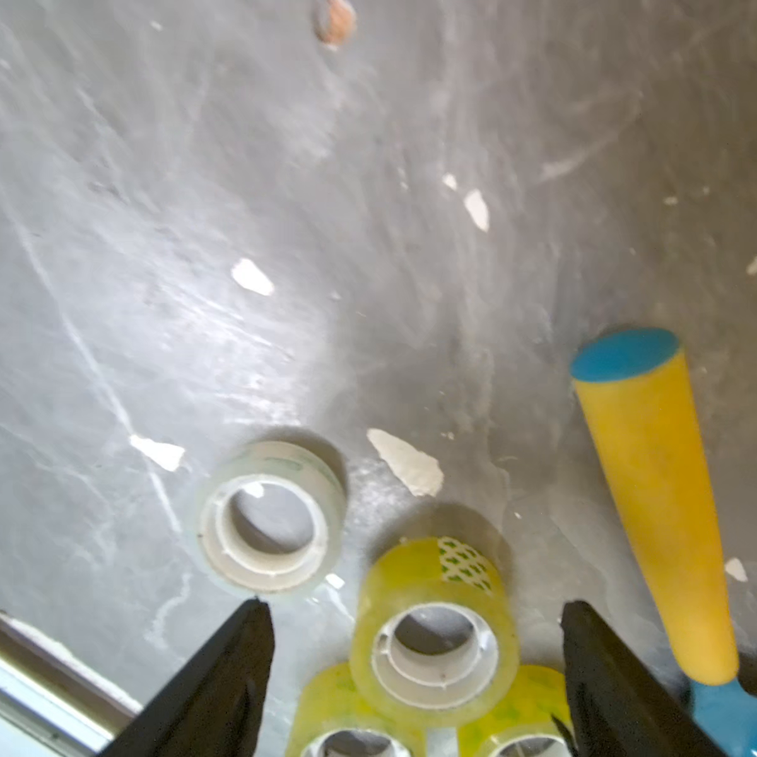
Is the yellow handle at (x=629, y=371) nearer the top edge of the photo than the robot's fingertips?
yes

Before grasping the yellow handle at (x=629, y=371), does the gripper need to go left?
no

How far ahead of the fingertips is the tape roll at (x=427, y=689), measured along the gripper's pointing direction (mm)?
approximately 16 mm

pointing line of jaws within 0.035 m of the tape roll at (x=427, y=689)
no

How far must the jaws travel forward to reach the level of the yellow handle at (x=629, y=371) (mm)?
approximately 25 mm

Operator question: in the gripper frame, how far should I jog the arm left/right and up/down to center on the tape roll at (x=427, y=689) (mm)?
right 5 mm / down 52 mm

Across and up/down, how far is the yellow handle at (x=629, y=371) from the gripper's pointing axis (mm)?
right 49 mm / up 46 mm

